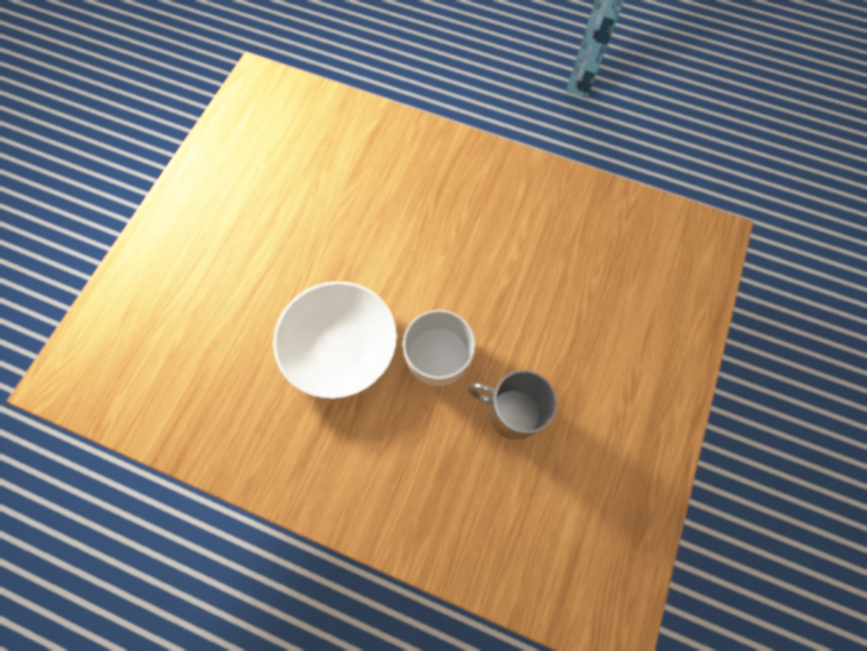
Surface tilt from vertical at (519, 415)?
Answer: 90°
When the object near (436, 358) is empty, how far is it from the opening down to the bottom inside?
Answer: 0.07 meters
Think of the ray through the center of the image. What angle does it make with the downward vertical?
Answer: 20°
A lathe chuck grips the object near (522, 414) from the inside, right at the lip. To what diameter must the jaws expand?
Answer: 0.08 meters
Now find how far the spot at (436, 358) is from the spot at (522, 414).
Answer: 0.16 meters
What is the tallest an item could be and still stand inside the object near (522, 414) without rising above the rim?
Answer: 0.10 meters
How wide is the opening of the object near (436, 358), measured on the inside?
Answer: 0.10 meters
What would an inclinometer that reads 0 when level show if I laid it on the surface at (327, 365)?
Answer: 3°
